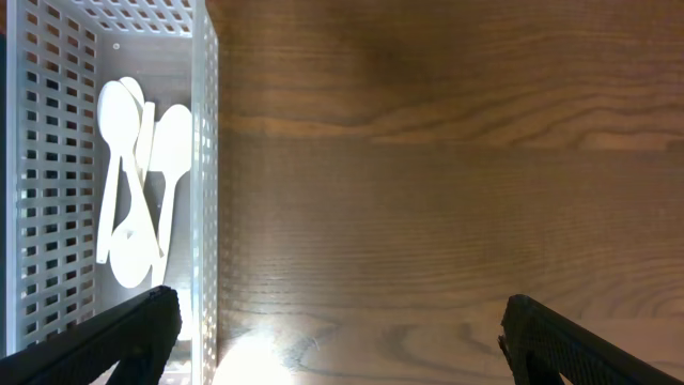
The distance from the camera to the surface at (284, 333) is 335 mm.
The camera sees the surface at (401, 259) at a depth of 345 mm.
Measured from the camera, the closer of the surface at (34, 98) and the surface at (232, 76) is the surface at (34, 98).
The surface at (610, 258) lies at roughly 366 mm from the camera.
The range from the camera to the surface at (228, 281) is 330 mm.
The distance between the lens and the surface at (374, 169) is 341 mm.
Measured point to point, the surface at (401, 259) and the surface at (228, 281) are 169 mm apart.
